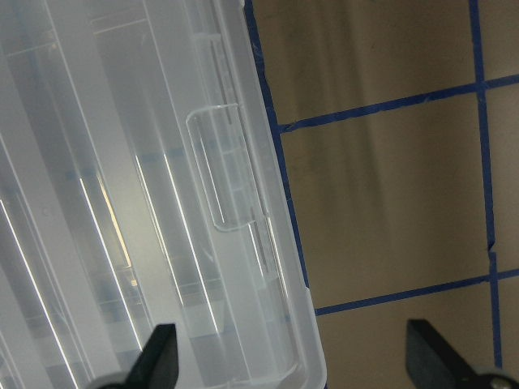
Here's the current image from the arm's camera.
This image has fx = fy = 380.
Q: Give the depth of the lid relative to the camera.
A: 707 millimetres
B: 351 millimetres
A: B
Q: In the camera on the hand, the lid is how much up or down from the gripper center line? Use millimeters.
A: up 13 millimetres
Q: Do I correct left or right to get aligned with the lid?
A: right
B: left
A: B
